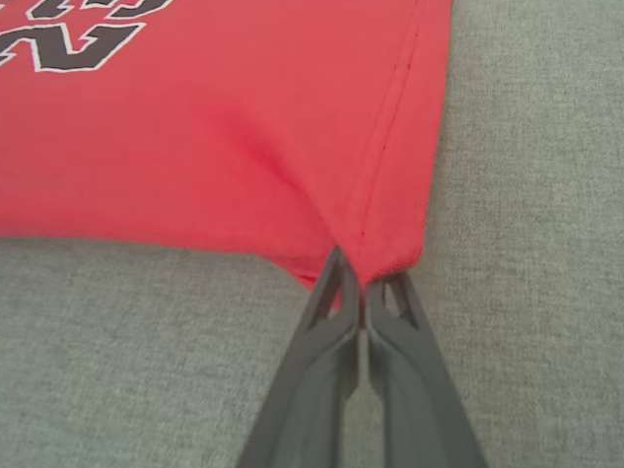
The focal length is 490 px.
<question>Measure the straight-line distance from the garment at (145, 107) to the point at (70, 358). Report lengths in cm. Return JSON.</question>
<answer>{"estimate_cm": 9.0}</answer>
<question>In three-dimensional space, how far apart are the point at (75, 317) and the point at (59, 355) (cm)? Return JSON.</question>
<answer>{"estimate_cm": 1.2}</answer>
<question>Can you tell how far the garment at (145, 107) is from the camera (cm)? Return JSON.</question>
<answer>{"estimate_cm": 18.6}</answer>
